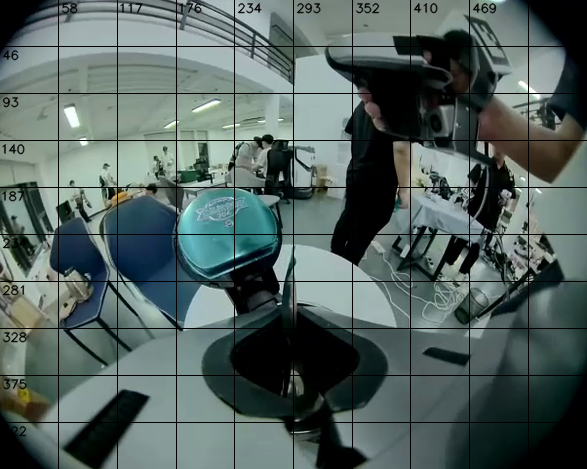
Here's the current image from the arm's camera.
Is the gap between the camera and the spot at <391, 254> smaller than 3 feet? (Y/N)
N
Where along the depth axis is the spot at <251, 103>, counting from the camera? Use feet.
12
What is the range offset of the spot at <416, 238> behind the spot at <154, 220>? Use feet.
2
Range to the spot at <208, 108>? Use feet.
11
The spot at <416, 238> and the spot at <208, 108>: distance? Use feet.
20
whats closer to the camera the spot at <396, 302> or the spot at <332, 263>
spot at <332, 263>
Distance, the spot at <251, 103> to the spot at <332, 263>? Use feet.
18
